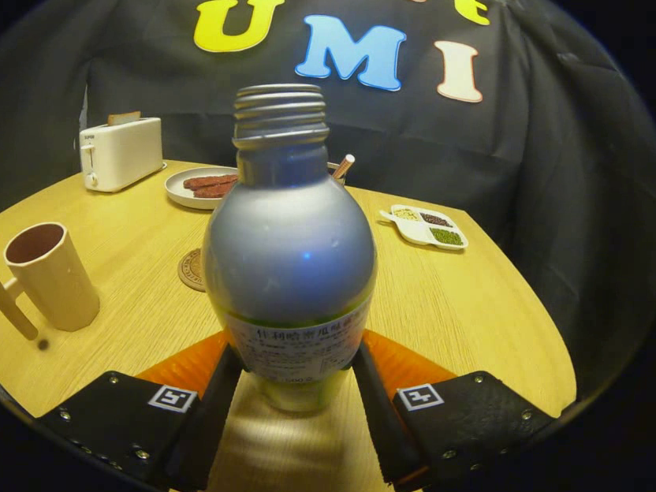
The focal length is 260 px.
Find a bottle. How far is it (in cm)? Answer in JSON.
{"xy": [288, 251], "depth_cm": 7.1}
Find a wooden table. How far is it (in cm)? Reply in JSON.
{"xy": [460, 305], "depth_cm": 28.2}
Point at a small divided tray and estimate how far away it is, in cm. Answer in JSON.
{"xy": [426, 227], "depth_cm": 45.0}
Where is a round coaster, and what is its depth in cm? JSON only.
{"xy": [191, 270], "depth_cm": 29.0}
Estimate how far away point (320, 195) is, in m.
0.079
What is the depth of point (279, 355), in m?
0.086
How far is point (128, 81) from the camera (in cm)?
66.2
